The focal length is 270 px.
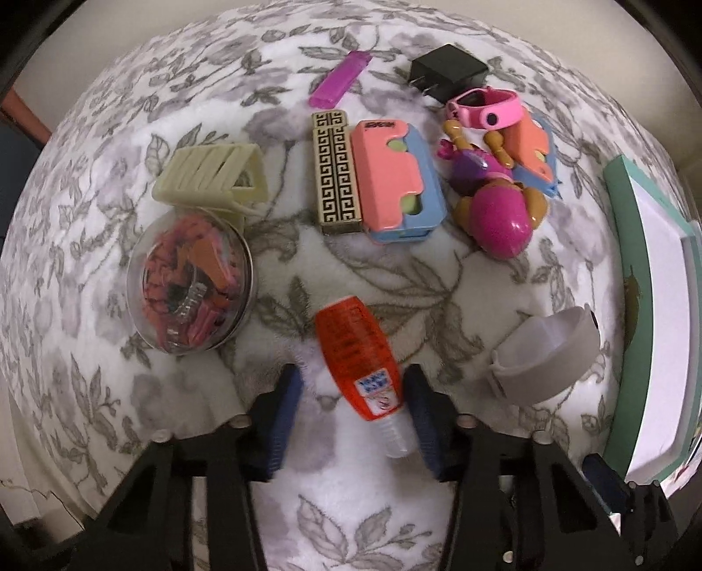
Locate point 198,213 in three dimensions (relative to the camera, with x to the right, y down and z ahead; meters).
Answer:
(-0.068, -0.040, 0.103)

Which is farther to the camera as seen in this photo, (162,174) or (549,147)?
(549,147)

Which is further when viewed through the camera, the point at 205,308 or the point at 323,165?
the point at 323,165

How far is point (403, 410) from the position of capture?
109mm

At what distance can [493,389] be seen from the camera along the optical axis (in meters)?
0.120

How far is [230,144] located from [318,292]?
83 millimetres

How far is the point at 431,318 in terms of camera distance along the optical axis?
0.420ft

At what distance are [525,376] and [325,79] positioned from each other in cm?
21.8

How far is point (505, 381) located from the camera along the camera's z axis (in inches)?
3.96

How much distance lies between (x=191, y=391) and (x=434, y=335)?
0.132 meters

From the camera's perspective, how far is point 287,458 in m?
0.118

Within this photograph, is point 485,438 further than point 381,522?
No

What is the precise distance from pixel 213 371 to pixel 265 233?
78 mm

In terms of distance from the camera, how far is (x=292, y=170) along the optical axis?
142 millimetres

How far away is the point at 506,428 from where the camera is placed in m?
0.118

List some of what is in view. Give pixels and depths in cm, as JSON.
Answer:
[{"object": "pink-and-blue case", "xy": [395, 175], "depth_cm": 11.9}, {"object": "cream rack", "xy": [210, 180], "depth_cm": 9.3}, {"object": "grey-white holder", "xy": [544, 359], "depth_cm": 8.5}, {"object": "orange glue bottle", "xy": [358, 359], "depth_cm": 10.7}, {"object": "gold patterned lighter", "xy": [335, 171], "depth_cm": 12.5}]

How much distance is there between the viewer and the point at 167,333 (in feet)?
0.343

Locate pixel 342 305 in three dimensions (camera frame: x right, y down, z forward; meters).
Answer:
(-0.003, 0.002, 0.112)
